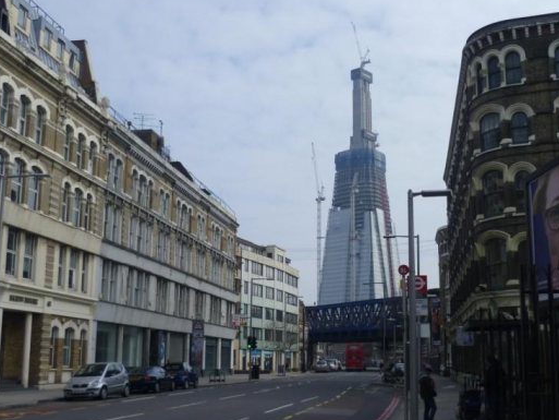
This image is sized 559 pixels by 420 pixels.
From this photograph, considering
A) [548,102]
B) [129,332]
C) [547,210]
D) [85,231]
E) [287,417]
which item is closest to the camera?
[547,210]

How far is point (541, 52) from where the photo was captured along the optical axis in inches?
1488

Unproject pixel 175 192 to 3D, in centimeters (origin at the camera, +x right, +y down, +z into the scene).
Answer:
(-841, -141, 5980)

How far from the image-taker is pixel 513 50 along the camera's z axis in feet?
126

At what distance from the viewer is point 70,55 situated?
49467mm

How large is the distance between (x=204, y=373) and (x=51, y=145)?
1314 inches

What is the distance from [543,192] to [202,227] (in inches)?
2011

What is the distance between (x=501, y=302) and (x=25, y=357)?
2461 centimetres

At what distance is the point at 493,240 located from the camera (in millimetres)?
37415

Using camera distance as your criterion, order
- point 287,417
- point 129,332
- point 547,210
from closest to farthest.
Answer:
point 547,210 → point 287,417 → point 129,332

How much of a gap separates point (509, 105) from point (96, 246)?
25660 mm

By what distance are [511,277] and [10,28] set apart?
29.2m

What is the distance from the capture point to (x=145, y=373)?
38701 mm

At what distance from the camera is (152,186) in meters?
54.9

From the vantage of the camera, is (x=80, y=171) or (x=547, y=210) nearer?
(x=547, y=210)

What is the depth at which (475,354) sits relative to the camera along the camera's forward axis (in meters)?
38.8

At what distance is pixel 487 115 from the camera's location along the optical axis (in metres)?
38.9

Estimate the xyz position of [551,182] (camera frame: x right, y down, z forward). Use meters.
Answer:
(6.54, -0.66, 17.16)

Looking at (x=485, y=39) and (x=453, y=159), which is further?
(x=453, y=159)

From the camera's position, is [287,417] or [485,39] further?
[485,39]

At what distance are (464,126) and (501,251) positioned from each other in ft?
34.0

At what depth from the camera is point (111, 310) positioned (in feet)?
156

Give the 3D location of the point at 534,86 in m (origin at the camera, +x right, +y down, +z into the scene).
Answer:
(13.28, -6.42, 37.38)
